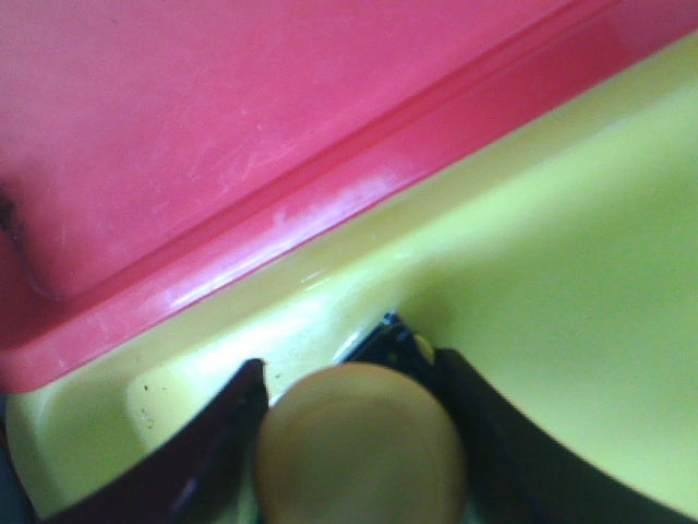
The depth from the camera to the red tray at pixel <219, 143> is 7.2 inches.
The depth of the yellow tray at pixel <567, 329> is 6.5 inches.
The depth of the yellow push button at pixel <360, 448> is 3.5 inches.
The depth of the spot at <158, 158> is 7.4 inches.
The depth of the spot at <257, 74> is 7.0 inches.
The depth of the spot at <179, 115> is 7.2 inches.
